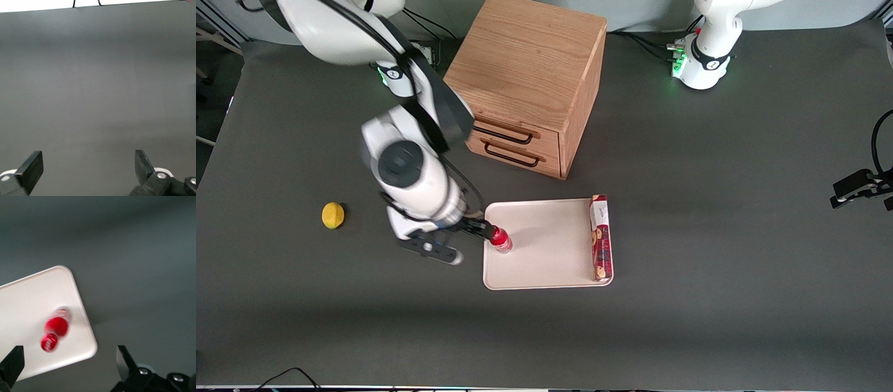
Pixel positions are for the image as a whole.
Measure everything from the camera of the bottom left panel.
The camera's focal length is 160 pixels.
How far to go forward till I'm level with the bottle at (x=55, y=330)?
(A) 57cm
(B) 14cm
(C) 28cm
=> B
The tray at (x=7, y=314) left of the gripper?
(A) Yes
(B) No
=> A
Would the gripper have to move left or right to meet the bottle at (x=55, y=330)?
(A) left
(B) right
=> A
What is the projected distance from the fingertips to the tray at (x=7, y=314) along the approach direction?
(A) 29cm
(B) 19cm
=> A
